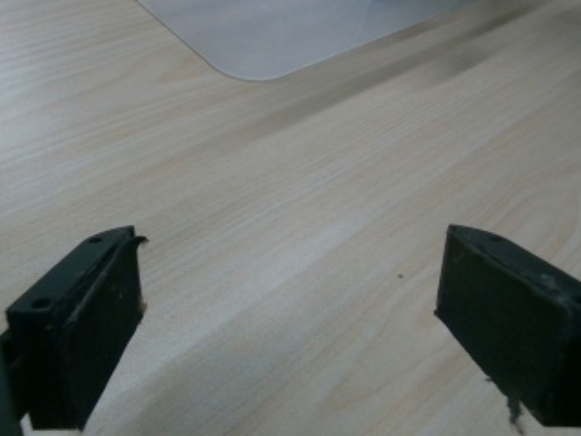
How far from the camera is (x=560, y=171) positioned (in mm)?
227

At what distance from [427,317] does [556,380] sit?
0.087 metres

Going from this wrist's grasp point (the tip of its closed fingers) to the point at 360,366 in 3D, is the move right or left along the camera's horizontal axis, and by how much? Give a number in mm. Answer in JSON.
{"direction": "right", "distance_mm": 23}

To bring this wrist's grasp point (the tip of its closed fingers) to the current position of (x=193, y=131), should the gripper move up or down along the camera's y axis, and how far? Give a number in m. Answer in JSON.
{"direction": "up", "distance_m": 0.049}

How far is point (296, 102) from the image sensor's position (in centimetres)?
22.2

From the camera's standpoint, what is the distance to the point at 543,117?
259 millimetres

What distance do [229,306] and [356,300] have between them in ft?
0.159

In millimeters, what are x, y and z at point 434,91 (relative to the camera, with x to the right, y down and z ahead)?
(90, -79, 254)

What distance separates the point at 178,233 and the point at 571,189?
0.666ft

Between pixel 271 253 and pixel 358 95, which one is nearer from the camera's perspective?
pixel 271 253

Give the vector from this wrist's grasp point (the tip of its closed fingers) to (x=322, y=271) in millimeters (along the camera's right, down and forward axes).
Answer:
(11, 15, 44)

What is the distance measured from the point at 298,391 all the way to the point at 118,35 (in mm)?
225

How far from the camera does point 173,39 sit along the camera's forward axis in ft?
0.788

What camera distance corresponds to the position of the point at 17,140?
16.6 cm

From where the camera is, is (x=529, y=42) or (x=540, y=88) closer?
(x=540, y=88)

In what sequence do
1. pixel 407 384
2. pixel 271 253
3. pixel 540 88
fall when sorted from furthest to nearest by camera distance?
pixel 540 88 > pixel 271 253 > pixel 407 384

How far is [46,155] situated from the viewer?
16.4 cm

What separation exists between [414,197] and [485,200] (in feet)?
0.121

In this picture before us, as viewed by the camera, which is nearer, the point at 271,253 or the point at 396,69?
the point at 271,253

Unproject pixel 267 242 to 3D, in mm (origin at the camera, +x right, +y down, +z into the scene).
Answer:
(-10, 10, 160)

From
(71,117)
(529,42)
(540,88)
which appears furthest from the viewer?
(529,42)

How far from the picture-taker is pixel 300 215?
0.567 ft

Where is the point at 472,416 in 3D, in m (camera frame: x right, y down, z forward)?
(0.060, 0.066, 0.135)

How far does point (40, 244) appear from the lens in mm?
139

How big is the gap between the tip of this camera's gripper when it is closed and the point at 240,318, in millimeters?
43

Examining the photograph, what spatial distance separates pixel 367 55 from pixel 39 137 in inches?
8.14

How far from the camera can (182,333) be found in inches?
5.15
